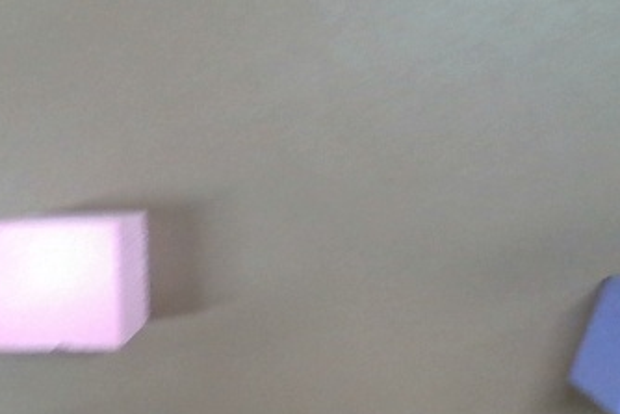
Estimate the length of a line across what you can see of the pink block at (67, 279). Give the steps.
True size ≈ 6.4 cm
Opposite edges: (65, 216), (70, 351)
Apparent size = √((70 - 65)² + (351 - 216)²) = 135 px
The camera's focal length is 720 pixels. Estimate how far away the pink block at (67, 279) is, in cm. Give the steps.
Distance = focal length × true size / apparent size = 720 × 6.4 / 135 = 34.1 cm
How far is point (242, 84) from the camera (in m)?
0.37
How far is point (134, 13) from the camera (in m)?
0.37
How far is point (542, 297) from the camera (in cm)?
37.6
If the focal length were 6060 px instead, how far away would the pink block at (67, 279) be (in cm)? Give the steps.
Distance = focal length × true size / apparent size = 6060 × 6.4 / 135 = 287.3 cm
